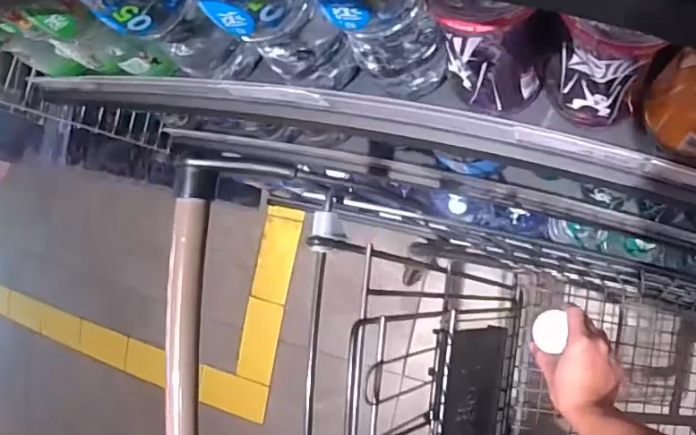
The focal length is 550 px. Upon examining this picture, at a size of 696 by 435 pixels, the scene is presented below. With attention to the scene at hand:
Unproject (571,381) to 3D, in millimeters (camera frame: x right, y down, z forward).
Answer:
(229, 168, 519)

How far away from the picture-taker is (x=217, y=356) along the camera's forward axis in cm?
135.7

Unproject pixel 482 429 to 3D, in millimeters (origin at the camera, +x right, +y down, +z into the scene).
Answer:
(160, 257, 622)

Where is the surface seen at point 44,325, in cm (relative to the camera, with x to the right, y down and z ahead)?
(-103.0, 29.8, 161.8)

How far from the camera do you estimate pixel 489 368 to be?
0.62 metres

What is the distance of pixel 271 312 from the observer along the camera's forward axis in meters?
1.33

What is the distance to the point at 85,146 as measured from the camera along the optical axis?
67.2cm

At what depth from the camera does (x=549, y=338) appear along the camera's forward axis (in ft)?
1.88

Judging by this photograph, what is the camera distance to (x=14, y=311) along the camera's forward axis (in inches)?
64.80

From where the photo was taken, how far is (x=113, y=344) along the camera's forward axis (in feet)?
5.11

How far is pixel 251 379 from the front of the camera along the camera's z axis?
131.4 centimetres

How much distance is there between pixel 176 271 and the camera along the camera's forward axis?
0.38 meters
